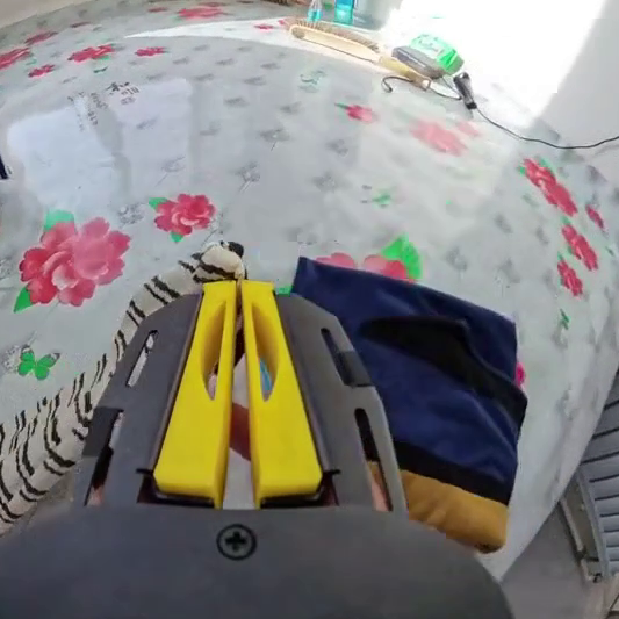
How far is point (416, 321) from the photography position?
1.107ft

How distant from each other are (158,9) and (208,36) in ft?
1.364

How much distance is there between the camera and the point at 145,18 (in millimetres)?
722

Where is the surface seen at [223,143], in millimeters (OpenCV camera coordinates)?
(-125, -261, 457)

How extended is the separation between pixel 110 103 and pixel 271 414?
25.97 inches

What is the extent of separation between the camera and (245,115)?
0.509 m

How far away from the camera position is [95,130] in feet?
1.349

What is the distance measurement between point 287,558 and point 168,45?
3.233 ft

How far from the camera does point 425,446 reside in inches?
10.99

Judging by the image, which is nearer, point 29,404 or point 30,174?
point 29,404

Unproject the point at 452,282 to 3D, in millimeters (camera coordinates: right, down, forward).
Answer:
(194, -33, 428)

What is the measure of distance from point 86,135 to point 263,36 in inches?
26.20

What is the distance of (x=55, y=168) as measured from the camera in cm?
35.5

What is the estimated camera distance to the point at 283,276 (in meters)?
0.366

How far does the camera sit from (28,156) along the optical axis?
0.353 m

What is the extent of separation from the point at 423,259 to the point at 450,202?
161mm

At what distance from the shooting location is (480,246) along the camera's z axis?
1.586 ft

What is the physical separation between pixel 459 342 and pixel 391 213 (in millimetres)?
215

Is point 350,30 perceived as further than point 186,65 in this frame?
Yes

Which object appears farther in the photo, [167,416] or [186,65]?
[186,65]

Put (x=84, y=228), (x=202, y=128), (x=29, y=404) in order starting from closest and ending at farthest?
(x=29, y=404) → (x=84, y=228) → (x=202, y=128)

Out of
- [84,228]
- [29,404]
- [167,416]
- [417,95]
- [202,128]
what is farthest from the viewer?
[417,95]

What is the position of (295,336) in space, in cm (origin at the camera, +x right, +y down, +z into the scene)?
(-0.4, 0.8, 9.3)
